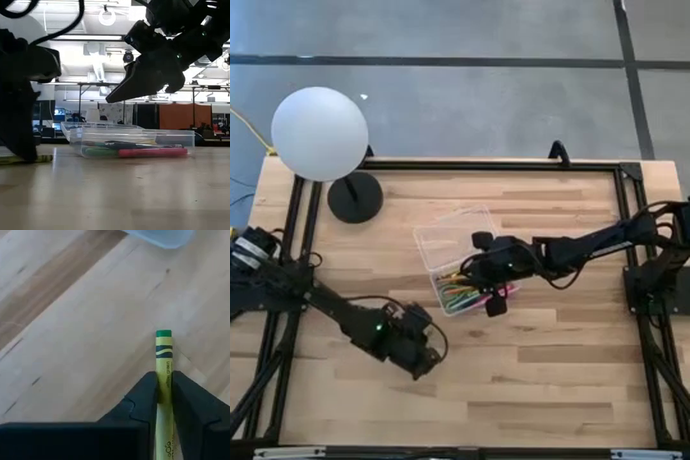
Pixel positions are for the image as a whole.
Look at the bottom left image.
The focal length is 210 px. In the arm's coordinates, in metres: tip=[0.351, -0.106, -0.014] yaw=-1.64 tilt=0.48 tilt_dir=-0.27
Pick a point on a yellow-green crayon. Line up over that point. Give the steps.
Yellow-green crayon: at (163, 357)
Spot straight below the gripper: (165, 382)
Error right in the image ≈ -0.003 m
Error up in the image ≈ 0.013 m
Image right, in the arm's axes = (cos(yaw), sin(yaw)) = (cos(-1.64), sin(-1.64)) = (-0.069, -0.998)
Image up, in the arm's axes = (-sin(yaw), cos(yaw)) = (0.998, -0.069)
Move = error right × image right + error up × image up = -0.003 × (-0.069, -0.998) + 0.013 × (0.998, -0.069) = (0.013, 0.002) m
Target = tip + move = (0.351, -0.106) + (0.013, 0.002) = (0.364, -0.104) m
Distance to move = √(0.013² + 0.002²) = 0.013 m
Lined up before moving (within 0.02 m)? 0.013 < 0.02, so yes
